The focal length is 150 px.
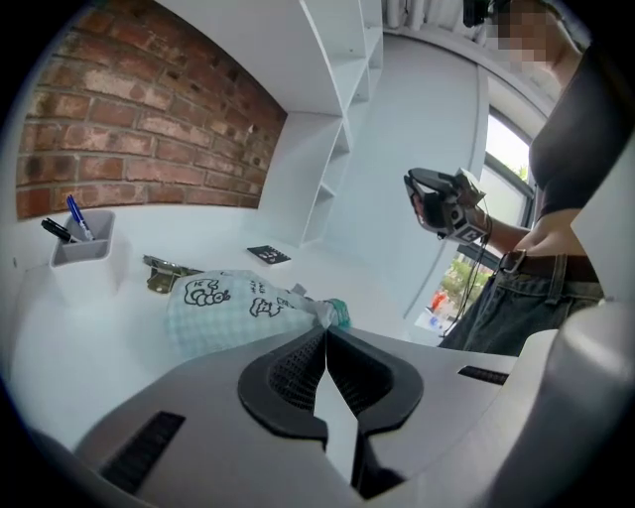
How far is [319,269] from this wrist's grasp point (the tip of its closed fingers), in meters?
0.324

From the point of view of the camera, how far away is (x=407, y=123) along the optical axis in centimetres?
70.4

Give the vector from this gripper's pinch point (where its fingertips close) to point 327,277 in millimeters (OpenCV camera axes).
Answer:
(8, 12, 295)

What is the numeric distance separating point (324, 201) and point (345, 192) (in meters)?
0.193

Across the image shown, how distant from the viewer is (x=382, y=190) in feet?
2.732

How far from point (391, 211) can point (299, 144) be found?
64.0 centimetres

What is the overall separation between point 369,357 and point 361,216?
89.5 centimetres

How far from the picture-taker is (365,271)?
57.1cm

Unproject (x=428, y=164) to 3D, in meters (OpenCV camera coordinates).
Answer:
(0.658, -0.556, 0.739)

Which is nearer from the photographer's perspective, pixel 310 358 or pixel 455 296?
pixel 310 358

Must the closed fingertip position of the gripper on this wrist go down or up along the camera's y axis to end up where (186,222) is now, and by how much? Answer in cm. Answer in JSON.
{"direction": "up", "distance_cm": 13.5}

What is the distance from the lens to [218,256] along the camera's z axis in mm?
299

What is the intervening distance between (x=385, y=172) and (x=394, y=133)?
0.277m

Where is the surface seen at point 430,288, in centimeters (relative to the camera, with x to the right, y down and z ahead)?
(73.6, 23.8, 88.5)

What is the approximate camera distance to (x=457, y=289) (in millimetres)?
1440

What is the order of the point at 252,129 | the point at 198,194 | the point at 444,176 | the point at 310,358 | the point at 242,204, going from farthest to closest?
the point at 242,204
the point at 252,129
the point at 198,194
the point at 444,176
the point at 310,358

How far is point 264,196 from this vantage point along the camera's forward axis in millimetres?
560

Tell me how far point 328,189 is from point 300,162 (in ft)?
0.541

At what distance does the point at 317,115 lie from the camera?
1.439 ft

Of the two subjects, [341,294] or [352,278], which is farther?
[352,278]

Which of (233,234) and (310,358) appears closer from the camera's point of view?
(310,358)

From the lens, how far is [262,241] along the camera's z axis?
485 millimetres

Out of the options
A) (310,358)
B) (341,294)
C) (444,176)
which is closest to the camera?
(310,358)

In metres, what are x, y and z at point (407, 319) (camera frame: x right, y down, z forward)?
(0.624, 0.490, 0.964)

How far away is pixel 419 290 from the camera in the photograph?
90.6 cm

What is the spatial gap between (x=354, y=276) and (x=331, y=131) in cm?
50.9

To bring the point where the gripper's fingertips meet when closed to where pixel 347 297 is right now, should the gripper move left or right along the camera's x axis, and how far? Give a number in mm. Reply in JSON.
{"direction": "right", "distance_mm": 51}
